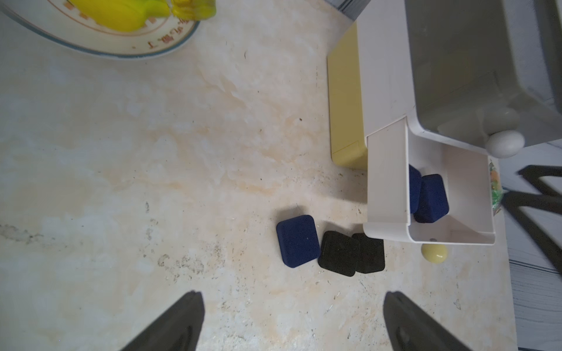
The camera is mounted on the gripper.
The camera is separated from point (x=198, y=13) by 208 mm.
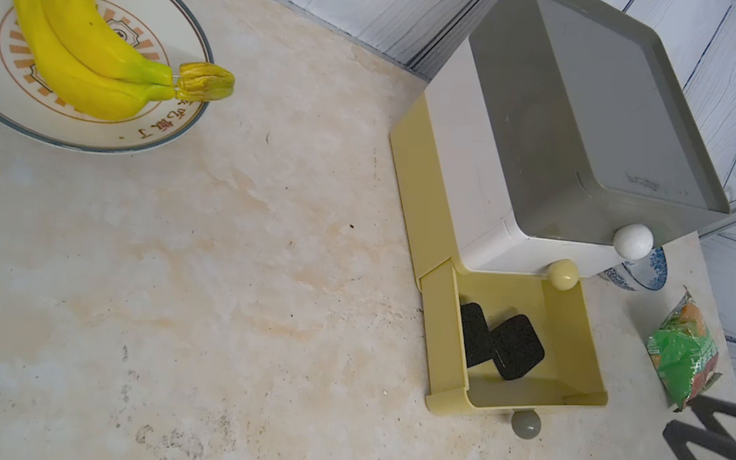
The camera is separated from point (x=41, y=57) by 331 mm.
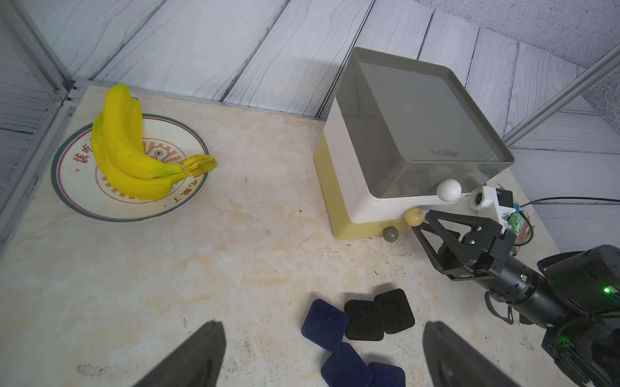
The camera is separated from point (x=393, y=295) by 368 mm.
